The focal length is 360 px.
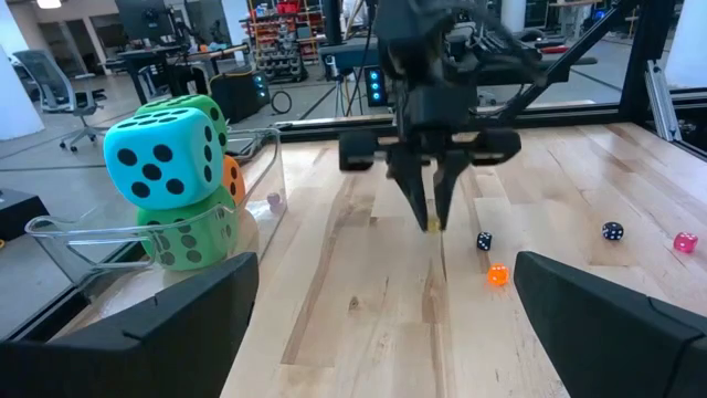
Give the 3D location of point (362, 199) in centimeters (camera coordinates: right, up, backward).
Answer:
(0.9, 0.4, -50.5)

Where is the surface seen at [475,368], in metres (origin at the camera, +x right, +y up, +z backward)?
(0.084, -0.118, -0.253)

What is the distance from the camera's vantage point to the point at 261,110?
186.62 inches

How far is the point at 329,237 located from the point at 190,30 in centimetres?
450.2

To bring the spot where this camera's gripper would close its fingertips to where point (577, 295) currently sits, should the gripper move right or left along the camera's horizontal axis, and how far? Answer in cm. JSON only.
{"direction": "right", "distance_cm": 4.0}

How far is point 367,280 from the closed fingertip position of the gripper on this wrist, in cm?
24.8

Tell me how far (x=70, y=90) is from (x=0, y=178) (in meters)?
1.107

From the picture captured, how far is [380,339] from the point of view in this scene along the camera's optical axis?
0.285 m

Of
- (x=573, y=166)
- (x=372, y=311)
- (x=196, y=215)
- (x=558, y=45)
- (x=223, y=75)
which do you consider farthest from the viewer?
(x=223, y=75)

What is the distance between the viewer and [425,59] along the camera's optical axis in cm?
34.1

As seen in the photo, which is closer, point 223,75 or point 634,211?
point 634,211

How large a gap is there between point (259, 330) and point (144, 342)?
0.271 meters

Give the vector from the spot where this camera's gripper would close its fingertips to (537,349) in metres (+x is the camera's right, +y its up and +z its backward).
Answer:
(0.123, -0.089, -0.151)

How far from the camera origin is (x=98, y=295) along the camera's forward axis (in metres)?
0.369

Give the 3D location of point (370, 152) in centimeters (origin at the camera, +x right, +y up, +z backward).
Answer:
(1.4, 5.1, -36.1)

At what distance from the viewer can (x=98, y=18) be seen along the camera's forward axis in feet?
14.479

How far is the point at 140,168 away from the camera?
1.027 ft

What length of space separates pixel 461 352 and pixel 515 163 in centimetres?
37.4

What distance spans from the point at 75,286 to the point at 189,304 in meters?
0.394

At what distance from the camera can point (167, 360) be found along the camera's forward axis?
0.064 metres

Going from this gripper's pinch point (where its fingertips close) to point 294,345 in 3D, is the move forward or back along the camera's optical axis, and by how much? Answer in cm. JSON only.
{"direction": "forward", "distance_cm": 18.0}

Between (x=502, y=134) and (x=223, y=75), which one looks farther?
(x=223, y=75)

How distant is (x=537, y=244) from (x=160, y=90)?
493.6 cm

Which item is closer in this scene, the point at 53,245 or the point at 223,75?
the point at 53,245

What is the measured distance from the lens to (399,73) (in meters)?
0.370

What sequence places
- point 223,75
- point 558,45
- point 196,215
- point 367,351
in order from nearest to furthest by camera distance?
point 367,351 < point 196,215 < point 558,45 < point 223,75

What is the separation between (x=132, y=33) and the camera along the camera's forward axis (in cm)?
369.1
